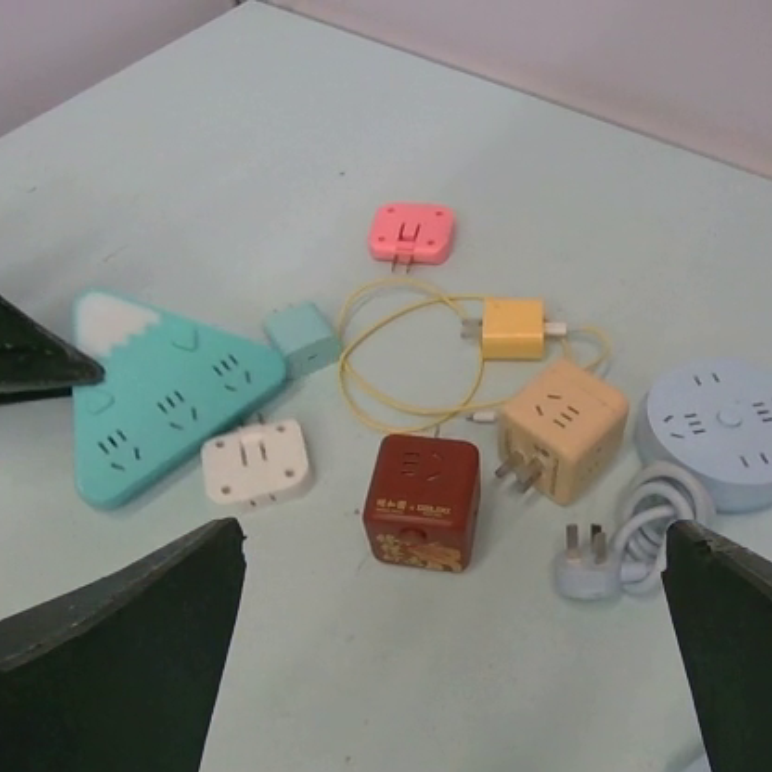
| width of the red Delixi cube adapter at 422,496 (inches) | 2.3 |
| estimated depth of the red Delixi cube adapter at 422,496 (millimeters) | 386 |
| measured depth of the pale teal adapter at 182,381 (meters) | 0.465 |
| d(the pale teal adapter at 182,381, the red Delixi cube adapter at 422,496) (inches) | 7.4 |
